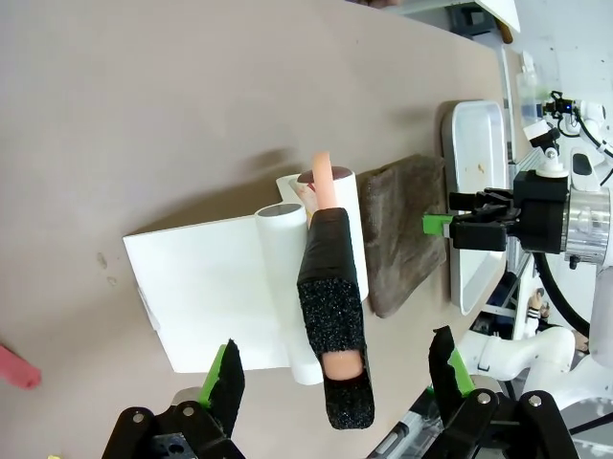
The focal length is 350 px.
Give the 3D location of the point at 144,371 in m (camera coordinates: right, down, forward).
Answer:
(-0.111, 0.093, 0.207)

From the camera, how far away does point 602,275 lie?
0.28 meters

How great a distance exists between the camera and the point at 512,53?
146.9 cm

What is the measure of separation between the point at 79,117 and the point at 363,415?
0.701 ft

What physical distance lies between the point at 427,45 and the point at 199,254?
43.7 centimetres

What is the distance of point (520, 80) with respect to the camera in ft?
5.00

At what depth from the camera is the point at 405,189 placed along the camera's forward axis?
38.8 cm

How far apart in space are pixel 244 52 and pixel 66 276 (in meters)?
0.20

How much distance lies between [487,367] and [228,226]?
84.3 centimetres

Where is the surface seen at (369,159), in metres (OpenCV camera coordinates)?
(0.065, -0.079, 0.353)

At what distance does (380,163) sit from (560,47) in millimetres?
3360

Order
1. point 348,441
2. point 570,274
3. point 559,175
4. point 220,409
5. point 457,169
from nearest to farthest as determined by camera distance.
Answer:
1. point 220,409
2. point 559,175
3. point 348,441
4. point 457,169
5. point 570,274

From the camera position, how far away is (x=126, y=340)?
0.647ft

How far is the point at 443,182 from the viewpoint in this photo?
483mm

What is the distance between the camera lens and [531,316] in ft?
6.57

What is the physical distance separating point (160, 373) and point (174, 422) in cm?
15.4

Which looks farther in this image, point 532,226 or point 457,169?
point 457,169

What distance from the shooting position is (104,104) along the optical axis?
0.559ft

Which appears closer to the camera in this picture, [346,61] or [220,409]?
[220,409]

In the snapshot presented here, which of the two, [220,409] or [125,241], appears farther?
[125,241]

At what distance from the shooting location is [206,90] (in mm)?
217

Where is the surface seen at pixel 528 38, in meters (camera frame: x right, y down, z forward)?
(2.094, -1.857, 2.437)

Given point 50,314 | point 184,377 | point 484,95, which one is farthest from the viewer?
point 484,95
